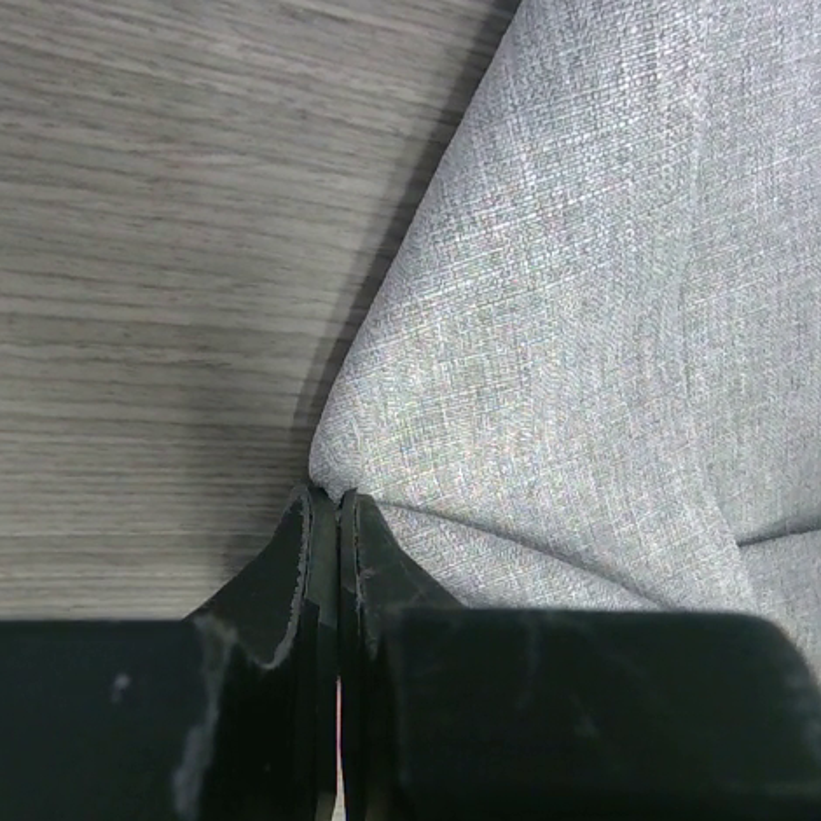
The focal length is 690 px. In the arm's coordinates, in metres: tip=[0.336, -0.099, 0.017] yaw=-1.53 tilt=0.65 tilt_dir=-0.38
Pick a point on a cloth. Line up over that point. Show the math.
Cloth: pixel (622, 383)
Where the gripper would land: (329, 498)
Offset right in the image ≈ 0.073 m
Offset up in the image ≈ 0.022 m
Image right, in the arm's axes = (cos(yaw), sin(yaw)) = (cos(-1.53), sin(-1.53)) = (0.041, -0.999)
Image up, in the arm's axes = (-sin(yaw), cos(yaw)) = (0.999, 0.041)
Move = offset right · image right + offset up · image up = 0.073 · (0.041, -0.999) + 0.022 · (0.999, 0.041) = (0.025, -0.072) m
Target = tip + move = (0.336, -0.099) + (0.025, -0.072) = (0.361, -0.171) m
Length of the move = √(0.025² + (-0.072)²) = 0.076 m
Lined up already (within 0.02 m)? 0.076 ≥ 0.02, so no
